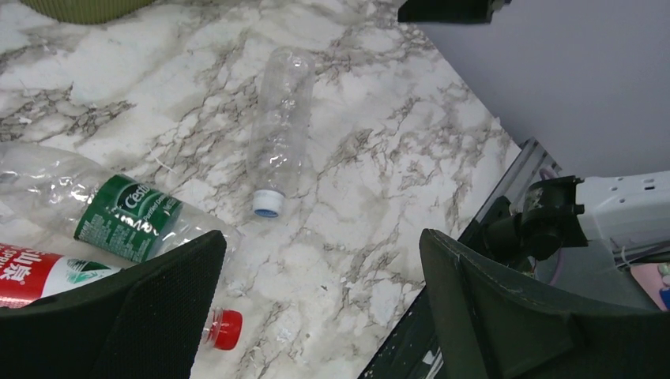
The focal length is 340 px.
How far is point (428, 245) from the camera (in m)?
0.138
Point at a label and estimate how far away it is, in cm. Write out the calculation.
Location: (131, 213)
Edge pixels: (113, 253), (144, 184)
Apparent size = √((144 − 113)² + (253 − 184)²) = 76 px
Physical size ≈ 5.9 cm
Distance from the camera = focal length × physical size ÷ apparent size = 340 × 5.9 ÷ 76 = 26.4 cm
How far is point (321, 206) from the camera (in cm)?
42.2
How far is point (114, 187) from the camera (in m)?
0.269
